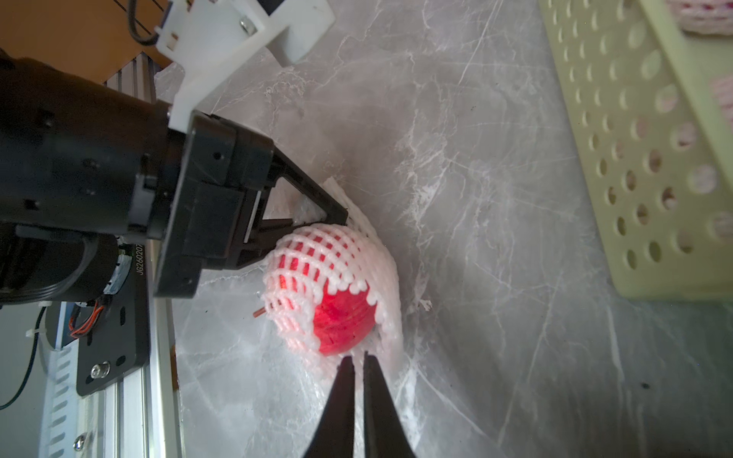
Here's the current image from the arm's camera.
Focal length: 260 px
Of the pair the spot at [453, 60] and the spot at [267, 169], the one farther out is the spot at [453, 60].
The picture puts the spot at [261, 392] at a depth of 7 inches.
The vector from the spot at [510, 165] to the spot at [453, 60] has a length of 4 inches.
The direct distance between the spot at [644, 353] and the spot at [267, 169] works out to 8 inches.
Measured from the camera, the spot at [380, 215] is 7 inches away.
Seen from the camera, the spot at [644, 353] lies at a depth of 5 inches.
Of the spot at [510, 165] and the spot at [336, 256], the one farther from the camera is the spot at [510, 165].
